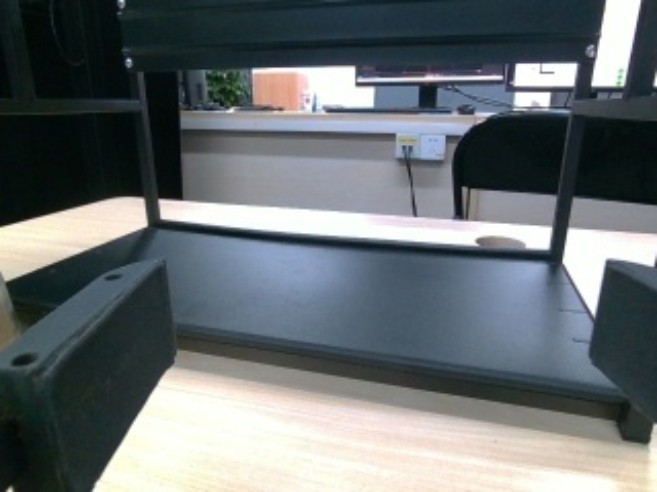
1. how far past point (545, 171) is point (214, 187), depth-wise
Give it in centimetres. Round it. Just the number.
98
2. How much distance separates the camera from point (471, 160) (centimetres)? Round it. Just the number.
93
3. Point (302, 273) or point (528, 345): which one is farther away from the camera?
point (302, 273)
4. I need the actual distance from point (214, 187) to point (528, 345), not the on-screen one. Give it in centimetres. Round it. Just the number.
176
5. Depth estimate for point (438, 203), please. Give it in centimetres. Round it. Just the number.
161
